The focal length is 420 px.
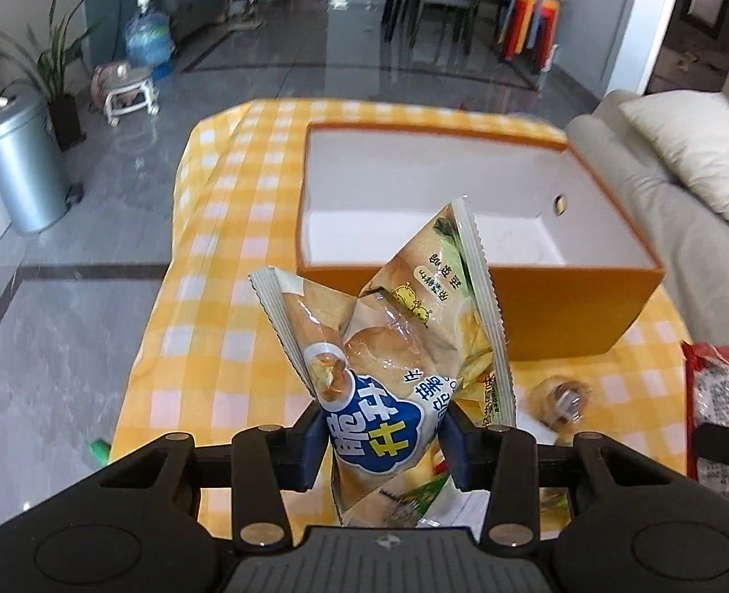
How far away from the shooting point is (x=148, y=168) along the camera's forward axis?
1282mm

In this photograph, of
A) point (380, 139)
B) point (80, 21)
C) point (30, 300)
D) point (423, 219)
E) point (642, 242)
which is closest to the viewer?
point (642, 242)

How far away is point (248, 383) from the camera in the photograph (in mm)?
324

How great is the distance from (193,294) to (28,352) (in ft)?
2.484

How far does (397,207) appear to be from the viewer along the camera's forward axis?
48.0 cm

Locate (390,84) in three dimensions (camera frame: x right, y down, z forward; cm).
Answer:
(12.1, -107.5, 195.9)

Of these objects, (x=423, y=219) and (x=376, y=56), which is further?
(x=376, y=56)

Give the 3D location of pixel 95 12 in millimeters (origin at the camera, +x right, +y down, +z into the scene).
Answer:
(-1489, -1552, 1562)

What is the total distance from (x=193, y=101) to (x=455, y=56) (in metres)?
1.735

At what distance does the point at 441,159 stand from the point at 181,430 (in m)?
0.364

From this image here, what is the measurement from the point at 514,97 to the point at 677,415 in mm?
2164

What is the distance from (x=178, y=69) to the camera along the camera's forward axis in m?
2.054

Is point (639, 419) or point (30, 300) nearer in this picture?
point (639, 419)

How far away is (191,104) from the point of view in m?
1.679

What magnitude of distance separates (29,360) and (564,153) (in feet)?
3.624

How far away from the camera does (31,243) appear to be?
1.010 meters

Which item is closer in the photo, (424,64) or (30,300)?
(30,300)

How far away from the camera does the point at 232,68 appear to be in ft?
6.731

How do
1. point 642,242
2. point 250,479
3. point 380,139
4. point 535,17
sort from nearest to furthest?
point 250,479
point 642,242
point 380,139
point 535,17

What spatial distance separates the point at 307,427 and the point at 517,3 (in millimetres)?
2982

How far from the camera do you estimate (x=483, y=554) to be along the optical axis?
54mm

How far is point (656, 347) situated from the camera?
37.5 cm

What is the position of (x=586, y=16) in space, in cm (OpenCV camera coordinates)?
(137.5, -180.7, 198.4)
